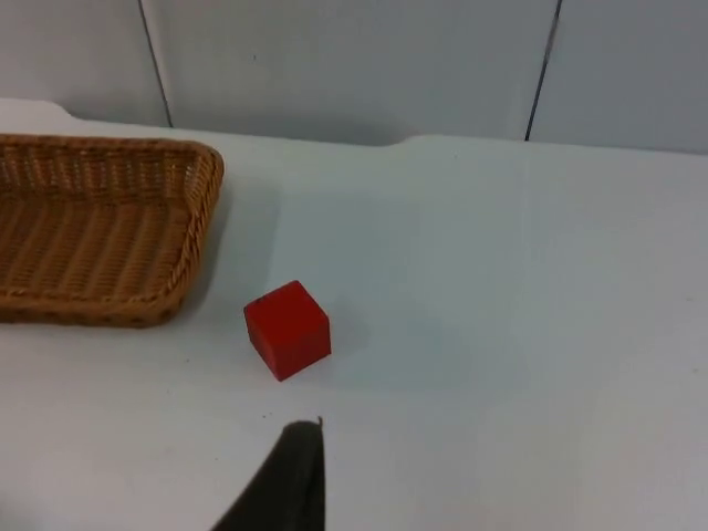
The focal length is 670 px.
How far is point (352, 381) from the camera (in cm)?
52.9
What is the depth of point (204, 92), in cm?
73.1
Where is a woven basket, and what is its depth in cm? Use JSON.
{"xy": [104, 216], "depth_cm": 63.4}
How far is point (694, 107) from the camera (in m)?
0.663
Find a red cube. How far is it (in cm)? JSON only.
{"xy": [289, 325], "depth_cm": 50.4}
